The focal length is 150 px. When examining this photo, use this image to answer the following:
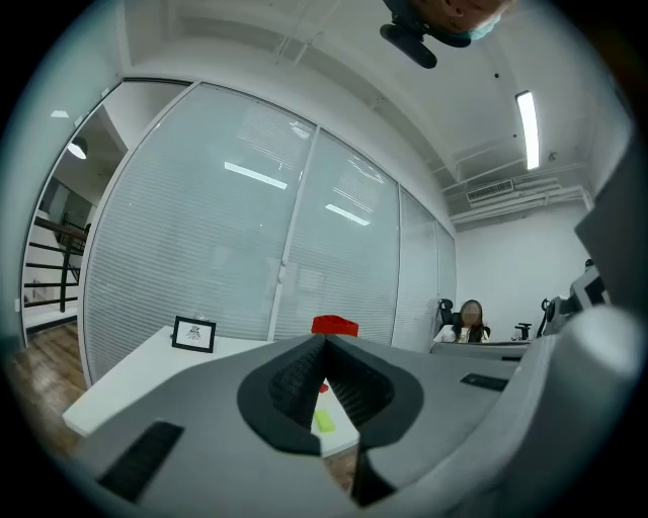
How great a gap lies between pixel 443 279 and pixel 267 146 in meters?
2.69

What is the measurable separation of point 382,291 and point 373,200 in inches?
30.67

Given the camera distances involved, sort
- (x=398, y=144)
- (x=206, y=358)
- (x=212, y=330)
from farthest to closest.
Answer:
1. (x=398, y=144)
2. (x=212, y=330)
3. (x=206, y=358)

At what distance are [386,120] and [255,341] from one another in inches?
117.36

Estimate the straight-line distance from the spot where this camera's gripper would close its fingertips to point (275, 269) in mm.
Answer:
714

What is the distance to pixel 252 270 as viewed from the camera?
715 millimetres

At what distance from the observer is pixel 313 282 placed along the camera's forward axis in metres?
0.87

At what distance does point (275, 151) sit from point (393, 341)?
1.74 metres

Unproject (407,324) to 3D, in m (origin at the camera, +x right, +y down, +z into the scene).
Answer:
(0.827, 0.668, 1.327)

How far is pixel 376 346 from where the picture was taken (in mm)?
84

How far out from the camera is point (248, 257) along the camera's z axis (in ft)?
2.33

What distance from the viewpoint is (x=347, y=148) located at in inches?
47.15

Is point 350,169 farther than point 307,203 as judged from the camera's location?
Yes

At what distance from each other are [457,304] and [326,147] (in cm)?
321.0

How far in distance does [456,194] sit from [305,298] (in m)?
3.77

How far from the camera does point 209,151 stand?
24.83 inches

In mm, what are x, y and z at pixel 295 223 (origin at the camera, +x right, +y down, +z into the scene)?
(-164, -194, 853)

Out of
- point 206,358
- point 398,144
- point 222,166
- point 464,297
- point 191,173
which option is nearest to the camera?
point 206,358

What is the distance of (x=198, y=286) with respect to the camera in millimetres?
575

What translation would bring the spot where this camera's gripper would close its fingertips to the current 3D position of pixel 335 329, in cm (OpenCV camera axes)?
(3.1, 18.5, 36.2)

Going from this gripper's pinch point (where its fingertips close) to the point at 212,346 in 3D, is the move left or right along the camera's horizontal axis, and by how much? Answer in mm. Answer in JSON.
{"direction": "left", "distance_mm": 391}

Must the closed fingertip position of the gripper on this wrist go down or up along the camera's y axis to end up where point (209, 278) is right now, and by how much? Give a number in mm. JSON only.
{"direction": "down", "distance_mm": 48}

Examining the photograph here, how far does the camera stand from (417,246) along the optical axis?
1.58 metres

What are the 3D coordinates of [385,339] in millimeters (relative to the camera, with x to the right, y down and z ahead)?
(516, 696, 1140)

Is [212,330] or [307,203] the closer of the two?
[212,330]

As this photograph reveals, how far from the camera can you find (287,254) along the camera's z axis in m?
0.80
